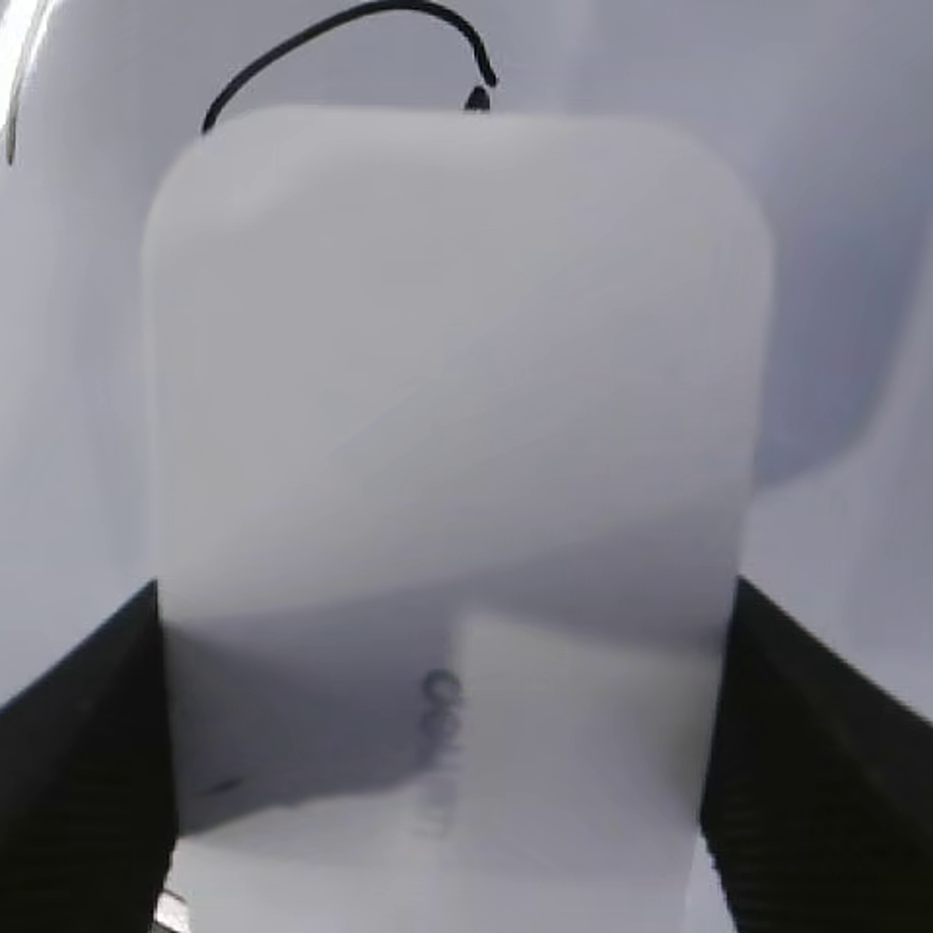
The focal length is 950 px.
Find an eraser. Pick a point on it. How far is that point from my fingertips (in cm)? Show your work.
Where the fingertips would meet: at (438, 630), depth ≈ 12.1 cm
Eraser: at (453, 448), depth ≈ 10.4 cm
Ahead = object depth − fingertip depth = 10.4 − 12.1 = -1.7 cm
Right of the fingertips ≈ 0.2 cm
Down from the fingertips ≈ -2.4 cm
Total distance = √(ahead² + right² + down²) = √((-1.7)² + 0.2² + (-2.4)²) = 2.9 cm
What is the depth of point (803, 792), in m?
0.084
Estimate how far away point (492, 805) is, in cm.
11.6
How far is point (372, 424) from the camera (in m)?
0.104
